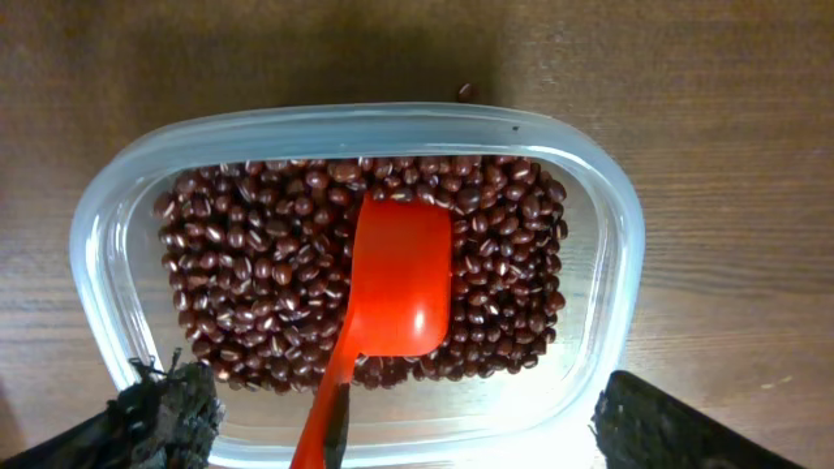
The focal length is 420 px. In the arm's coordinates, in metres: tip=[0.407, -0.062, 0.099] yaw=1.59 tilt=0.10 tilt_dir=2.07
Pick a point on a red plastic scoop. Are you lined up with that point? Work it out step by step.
Red plastic scoop: pixel (395, 326)
Going straight down, the gripper lands at: (402, 303)
Gap right in the image ≈ -0.002 m
Gap up in the image ≈ -0.008 m
Image right, in the arm's axes = (cos(yaw), sin(yaw)) = (cos(1.59), sin(1.59)) = (-0.019, 1.000)
Image up, in the arm's axes = (-sin(yaw), cos(yaw)) = (-1.000, -0.019)
Move = gap right * image right + gap up * image up = -0.002 * (-0.019, 1.000) + (-0.008) * (-1.000, -0.019) = (0.008, -0.002) m
New position = tip + move = (0.407, -0.062) + (0.008, -0.002) = (0.415, -0.064) m
Length of the move = sqrt(0.008^2 + (-0.002)^2) = 0.008 m
Lined up (within 0.02 m)? 0.008 < 0.02, so yes
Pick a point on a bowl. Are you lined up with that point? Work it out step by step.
Bowl: pixel (523, 422)
Going straight down, the gripper lands at: (402, 303)
Gap right in the image ≈ 0.043 m
Gap up in the image ≈ -0.053 m
Image right, in the arm's axes = (cos(yaw), sin(yaw)) = (cos(1.59), sin(1.59)) = (-0.019, 1.000)
Image up, in the arm's axes = (-sin(yaw), cos(yaw)) = (-1.000, -0.019)
Move = gap right * image right + gap up * image up = 0.043 * (-0.019, 1.000) + (-0.053) * (-1.000, -0.019) = (0.052, 0.044) m
New position = tip + move = (0.407, -0.062) + (0.052, 0.044) = (0.459, -0.018) m
Length of the move = sqrt(0.052^2 + 0.044^2) = 0.068 m
Lined up (within 0.02 m)? 0.068 >= 0.02, so no
